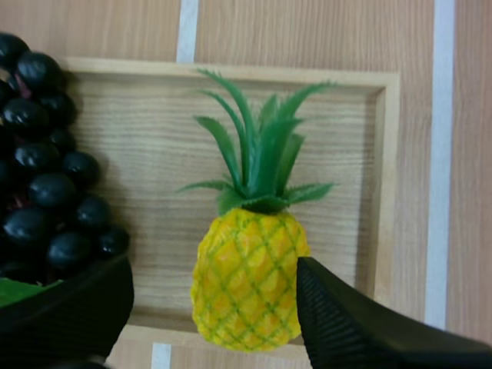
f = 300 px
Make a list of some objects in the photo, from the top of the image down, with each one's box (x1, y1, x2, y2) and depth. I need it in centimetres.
black grape bunch: [0, 32, 130, 285], 14.9 cm
wooden tray: [61, 58, 399, 332], 19.0 cm
yellow toy pineapple: [183, 70, 332, 351], 12.3 cm

